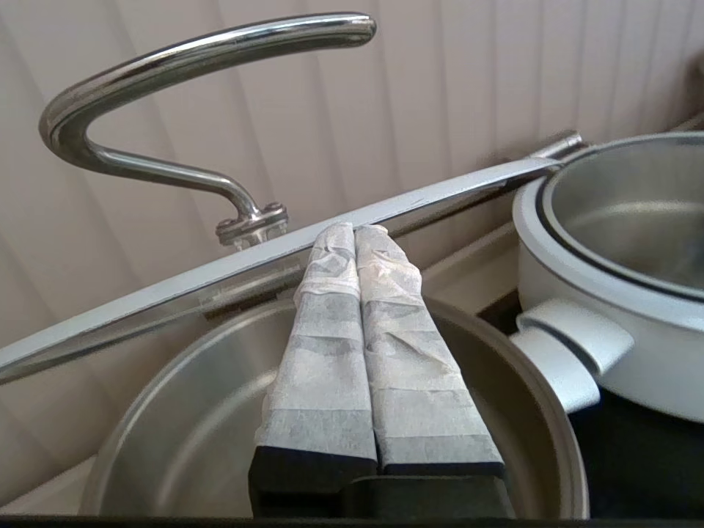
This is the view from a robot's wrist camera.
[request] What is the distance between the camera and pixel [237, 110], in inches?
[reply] 14.6
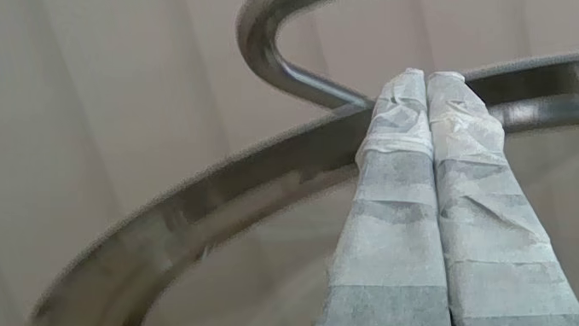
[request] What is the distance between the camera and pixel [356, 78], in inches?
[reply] 13.4
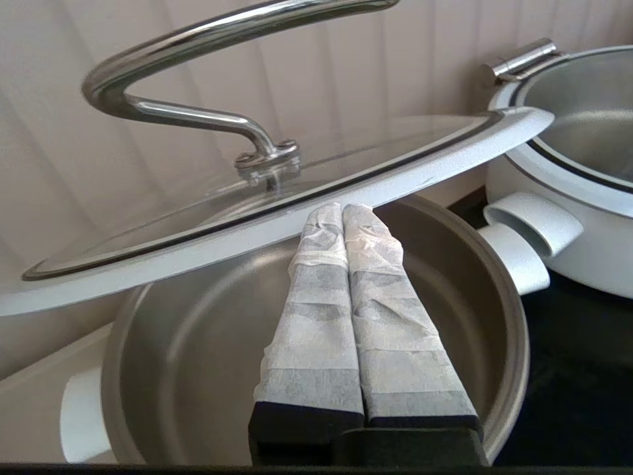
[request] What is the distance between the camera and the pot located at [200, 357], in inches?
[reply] 16.3
